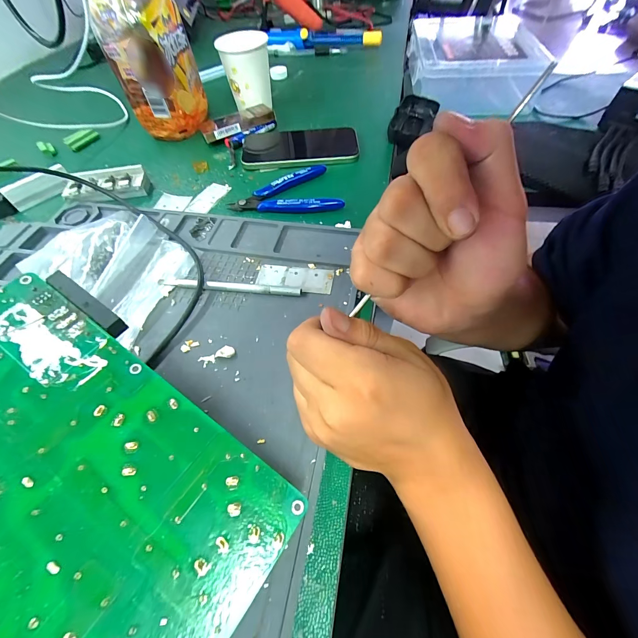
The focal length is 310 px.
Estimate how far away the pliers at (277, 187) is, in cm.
34.6
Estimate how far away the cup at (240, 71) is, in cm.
44.1
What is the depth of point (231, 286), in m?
0.271
